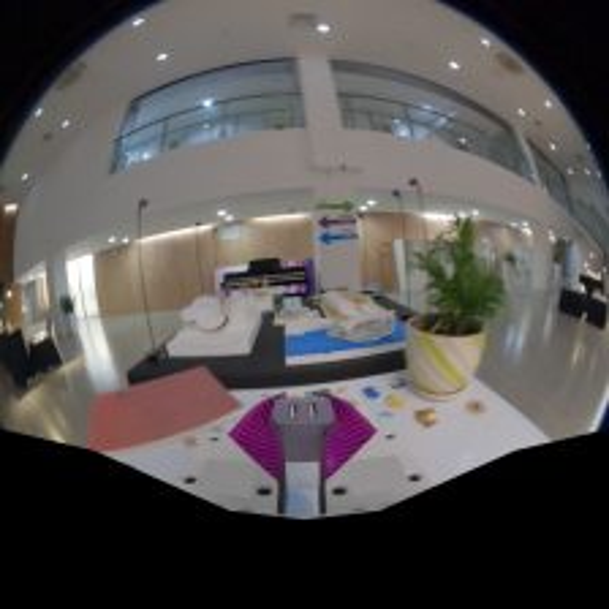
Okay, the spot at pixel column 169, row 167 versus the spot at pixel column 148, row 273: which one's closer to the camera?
The spot at pixel column 169, row 167
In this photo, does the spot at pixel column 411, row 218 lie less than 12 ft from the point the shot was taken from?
No
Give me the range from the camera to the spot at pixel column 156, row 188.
10.2 ft
